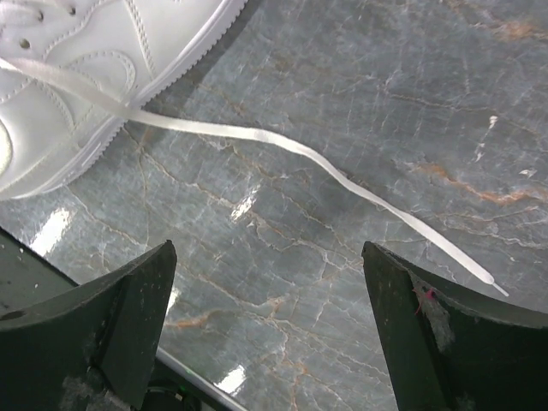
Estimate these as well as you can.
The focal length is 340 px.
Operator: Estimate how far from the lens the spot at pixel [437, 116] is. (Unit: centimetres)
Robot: about 23.1 cm
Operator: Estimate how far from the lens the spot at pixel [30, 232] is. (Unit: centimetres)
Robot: about 28.2 cm
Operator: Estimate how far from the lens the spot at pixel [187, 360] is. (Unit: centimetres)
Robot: about 31.2 cm
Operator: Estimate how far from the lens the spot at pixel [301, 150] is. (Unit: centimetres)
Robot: about 24.1 cm
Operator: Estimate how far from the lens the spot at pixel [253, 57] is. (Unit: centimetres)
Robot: about 22.8 cm
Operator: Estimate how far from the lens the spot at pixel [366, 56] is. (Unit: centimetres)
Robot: about 22.3 cm
